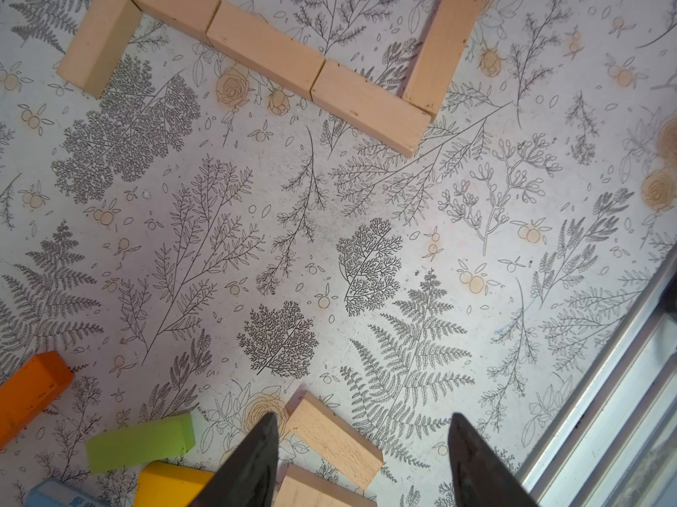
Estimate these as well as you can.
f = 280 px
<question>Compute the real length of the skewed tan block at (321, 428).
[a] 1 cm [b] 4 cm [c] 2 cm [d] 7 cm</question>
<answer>d</answer>
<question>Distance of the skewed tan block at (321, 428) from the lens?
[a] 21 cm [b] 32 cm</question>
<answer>a</answer>
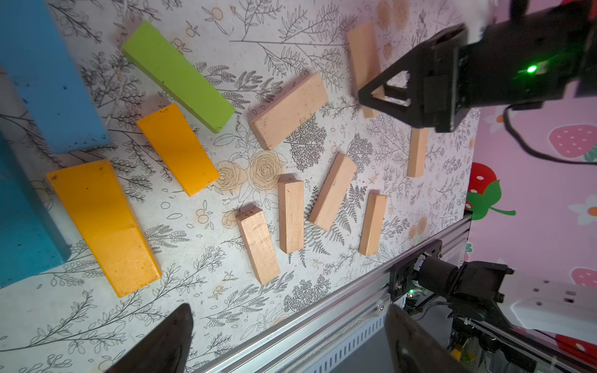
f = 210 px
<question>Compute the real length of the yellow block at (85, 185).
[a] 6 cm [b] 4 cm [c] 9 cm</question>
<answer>c</answer>
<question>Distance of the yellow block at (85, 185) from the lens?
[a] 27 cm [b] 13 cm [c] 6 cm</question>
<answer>b</answer>
